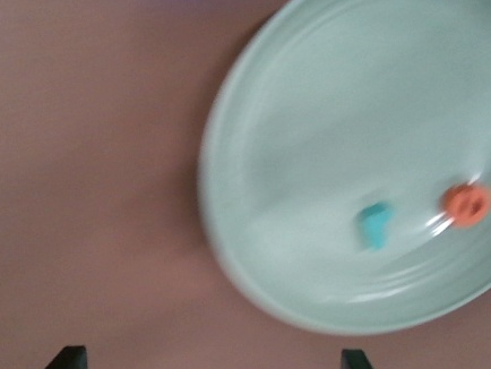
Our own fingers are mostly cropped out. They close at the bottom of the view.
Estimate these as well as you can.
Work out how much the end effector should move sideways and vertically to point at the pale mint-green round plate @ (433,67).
102 mm to the right and 118 mm up
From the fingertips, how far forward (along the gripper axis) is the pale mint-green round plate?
around 60 mm
